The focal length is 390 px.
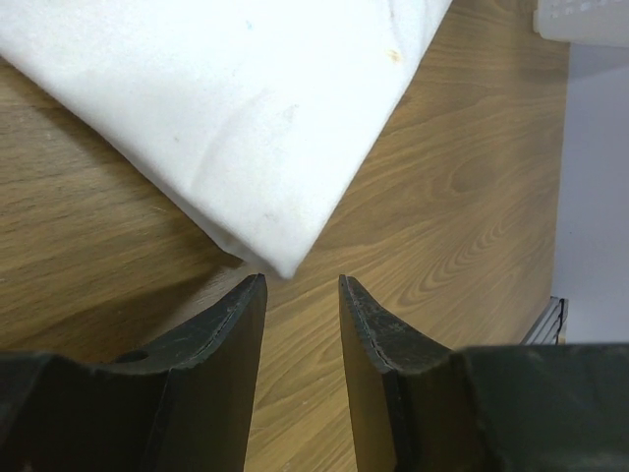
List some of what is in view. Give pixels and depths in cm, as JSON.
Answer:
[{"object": "cream-white t-shirt", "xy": [217, 109], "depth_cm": 13.5}]

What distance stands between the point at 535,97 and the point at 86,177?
477 millimetres

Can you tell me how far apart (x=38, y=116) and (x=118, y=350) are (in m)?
0.08

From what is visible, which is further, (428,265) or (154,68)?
(428,265)

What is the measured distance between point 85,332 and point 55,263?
0.03 metres

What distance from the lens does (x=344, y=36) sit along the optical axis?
0.17 meters

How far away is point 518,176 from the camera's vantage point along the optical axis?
429 millimetres

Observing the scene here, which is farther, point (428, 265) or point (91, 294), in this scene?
point (428, 265)

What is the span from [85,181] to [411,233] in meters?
0.21

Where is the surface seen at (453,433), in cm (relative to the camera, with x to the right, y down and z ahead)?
(1.4, 1.9, 3.8)

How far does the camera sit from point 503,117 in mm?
374

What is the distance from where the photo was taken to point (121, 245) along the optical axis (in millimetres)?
130

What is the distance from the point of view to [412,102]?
251mm

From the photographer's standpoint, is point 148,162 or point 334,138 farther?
point 334,138

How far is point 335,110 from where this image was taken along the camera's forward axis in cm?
16.5

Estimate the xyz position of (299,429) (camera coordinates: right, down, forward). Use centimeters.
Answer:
(-1.0, 10.2, 20.9)

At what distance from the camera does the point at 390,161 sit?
9.49 inches

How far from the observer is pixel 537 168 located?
47.6 centimetres
